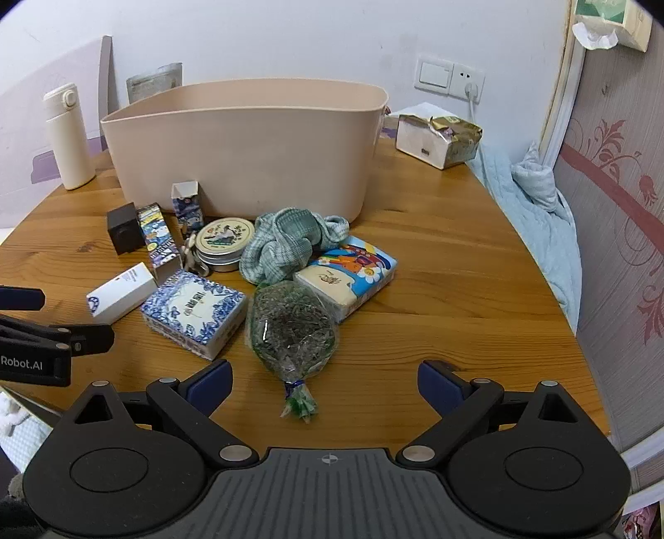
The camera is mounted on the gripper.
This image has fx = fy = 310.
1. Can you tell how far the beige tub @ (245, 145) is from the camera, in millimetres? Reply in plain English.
The z-distance from the camera to the beige tub @ (245, 145) is 220 mm.
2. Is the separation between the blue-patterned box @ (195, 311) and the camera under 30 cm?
yes
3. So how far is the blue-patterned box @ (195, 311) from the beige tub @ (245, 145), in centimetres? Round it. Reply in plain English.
The distance from the blue-patterned box @ (195, 311) to the beige tub @ (245, 145) is 13 cm.
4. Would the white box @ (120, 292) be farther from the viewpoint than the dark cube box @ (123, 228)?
no
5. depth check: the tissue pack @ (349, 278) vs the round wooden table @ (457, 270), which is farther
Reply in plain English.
Looking at the tissue pack @ (349, 278) and the round wooden table @ (457, 270), the one further back is the round wooden table.
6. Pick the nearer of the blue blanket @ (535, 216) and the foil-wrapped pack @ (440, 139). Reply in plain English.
Of the two, the blue blanket @ (535, 216) and the foil-wrapped pack @ (440, 139), the one nearest the camera is the foil-wrapped pack.
